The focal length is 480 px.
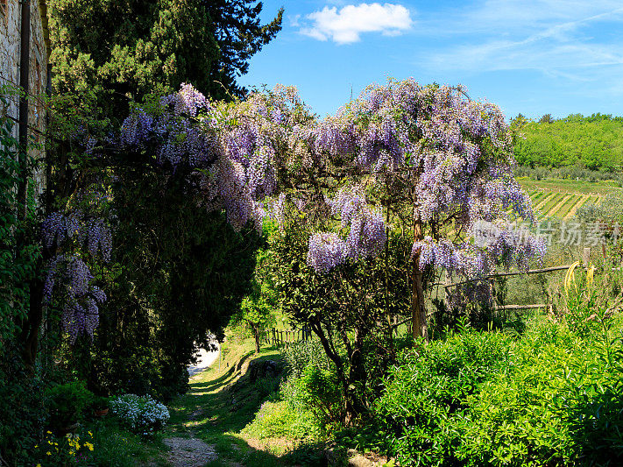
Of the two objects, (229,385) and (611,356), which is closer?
(611,356)

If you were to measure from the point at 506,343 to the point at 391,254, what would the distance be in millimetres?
2542

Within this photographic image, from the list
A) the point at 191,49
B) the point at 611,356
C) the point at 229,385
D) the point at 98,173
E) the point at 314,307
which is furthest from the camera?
the point at 229,385

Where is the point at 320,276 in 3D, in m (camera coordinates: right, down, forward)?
(0.12, 0.60, 6.76)

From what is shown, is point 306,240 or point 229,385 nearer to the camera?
point 306,240

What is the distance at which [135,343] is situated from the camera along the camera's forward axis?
8522 millimetres

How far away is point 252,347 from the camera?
24.2m

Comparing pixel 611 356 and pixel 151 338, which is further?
pixel 151 338

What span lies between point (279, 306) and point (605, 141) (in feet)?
146

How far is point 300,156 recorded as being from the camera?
591 centimetres

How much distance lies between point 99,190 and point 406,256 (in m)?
3.90

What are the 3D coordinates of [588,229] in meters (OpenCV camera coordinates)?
(8.35, -0.11, 14.40)

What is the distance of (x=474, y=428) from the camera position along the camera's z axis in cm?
346

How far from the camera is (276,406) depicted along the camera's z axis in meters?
10.9

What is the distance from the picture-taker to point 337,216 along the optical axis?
19.5 ft

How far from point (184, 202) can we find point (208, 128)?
36.4 inches

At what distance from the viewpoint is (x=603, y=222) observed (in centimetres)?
1457

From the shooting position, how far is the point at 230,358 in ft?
84.0

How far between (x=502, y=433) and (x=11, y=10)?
5.20 m

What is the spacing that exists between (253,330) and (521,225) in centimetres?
1690

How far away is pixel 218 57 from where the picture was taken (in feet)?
29.9

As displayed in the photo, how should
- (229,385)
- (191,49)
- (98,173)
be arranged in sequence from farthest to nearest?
(229,385) → (191,49) → (98,173)

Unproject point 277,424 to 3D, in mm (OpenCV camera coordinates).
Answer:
(-675, 3774, 9517)
